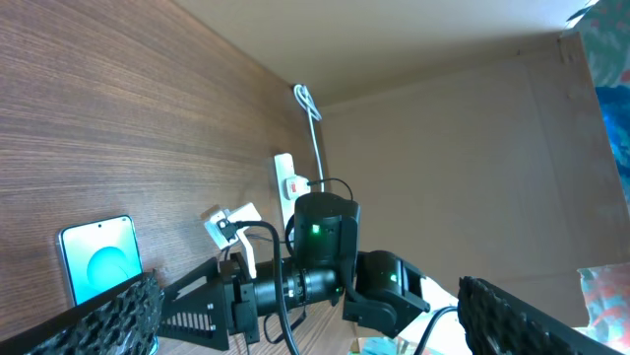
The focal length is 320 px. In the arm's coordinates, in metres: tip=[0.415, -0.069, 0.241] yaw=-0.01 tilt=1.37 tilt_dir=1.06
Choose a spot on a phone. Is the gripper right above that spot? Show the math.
Phone: pixel (99, 254)
Going straight down, the gripper lands: left of the picture
Offset right in the picture ≈ 0.092 m
Offset up in the picture ≈ 0.075 m
Picture right, in the arm's axes = (cos(yaw), sin(yaw)) = (cos(-0.01), sin(-0.01)) = (1.000, -0.010)
Picture up, in the arm's axes = (-sin(yaw), cos(yaw)) = (0.010, 1.000)
Move = offset right * picture right + offset up * picture up = 0.092 * (1.000, -0.010) + 0.075 * (0.010, 1.000) = (0.093, 0.074) m
Target = tip + move = (0.415, -0.069) + (0.093, 0.074) = (0.508, 0.005) m
Distance to move = sqrt(0.093^2 + 0.074^2) = 0.119 m
Lined up (within 0.02 m)? 0.119 >= 0.02, so no
